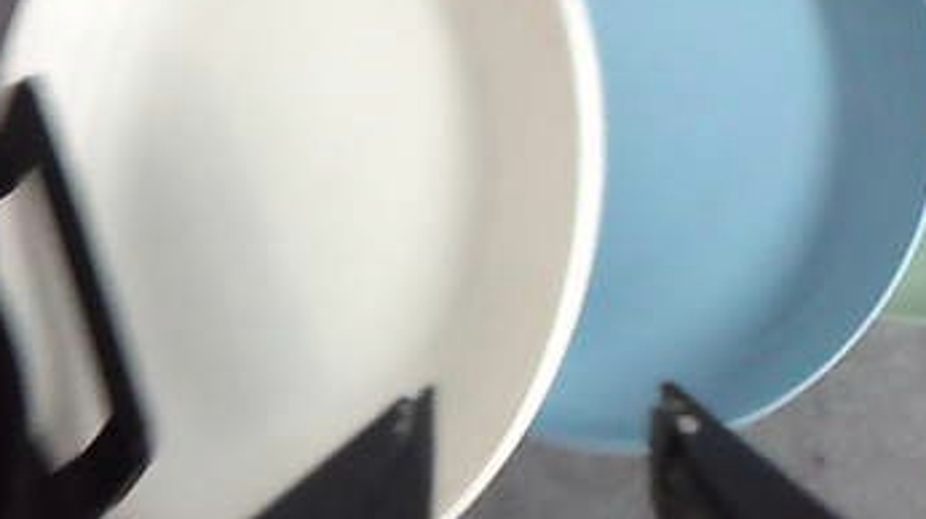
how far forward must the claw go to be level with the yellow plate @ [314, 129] About 0.194 meters.
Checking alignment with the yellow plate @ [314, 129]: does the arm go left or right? Left.
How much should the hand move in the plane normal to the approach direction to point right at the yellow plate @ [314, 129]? 0.061 meters left and 0.027 meters down.
